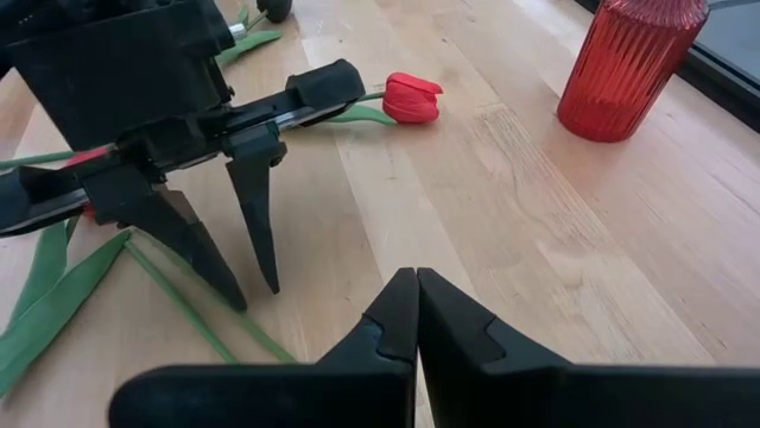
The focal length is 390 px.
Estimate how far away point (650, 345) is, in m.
0.190
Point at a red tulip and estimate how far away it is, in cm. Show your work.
Location: (411, 98)
Endpoints: (384, 94), (436, 103)
Apparent span = sqrt((436 - 384)^2 + (103 - 94)^2) = 53 px
True span: about 3.9 cm
Depth = focal length * true span / apparent span = 390 * 3.9 / 53 = 28.7 cm
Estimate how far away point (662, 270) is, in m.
0.216
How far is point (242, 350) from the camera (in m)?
0.194
